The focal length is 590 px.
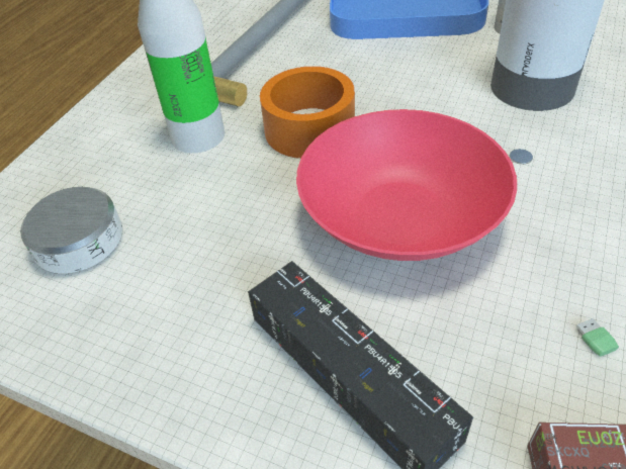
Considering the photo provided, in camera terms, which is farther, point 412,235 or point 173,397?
point 412,235

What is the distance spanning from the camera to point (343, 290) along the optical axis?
0.490 metres

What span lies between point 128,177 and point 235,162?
0.367ft

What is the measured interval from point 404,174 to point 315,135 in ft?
0.313

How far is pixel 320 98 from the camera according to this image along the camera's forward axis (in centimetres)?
65.2

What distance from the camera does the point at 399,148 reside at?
575 mm

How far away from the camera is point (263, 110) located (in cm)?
59.6

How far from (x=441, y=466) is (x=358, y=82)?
450mm

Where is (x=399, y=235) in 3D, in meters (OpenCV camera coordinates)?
(0.076, 0.000, 0.522)

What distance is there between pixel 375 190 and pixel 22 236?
324 mm

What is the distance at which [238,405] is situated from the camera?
42.5cm

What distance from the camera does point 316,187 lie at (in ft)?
1.747

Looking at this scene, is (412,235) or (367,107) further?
(367,107)

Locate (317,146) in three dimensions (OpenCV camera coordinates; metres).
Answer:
(0.004, -0.082, 0.543)

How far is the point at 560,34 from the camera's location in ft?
1.872

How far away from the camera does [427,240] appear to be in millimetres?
517
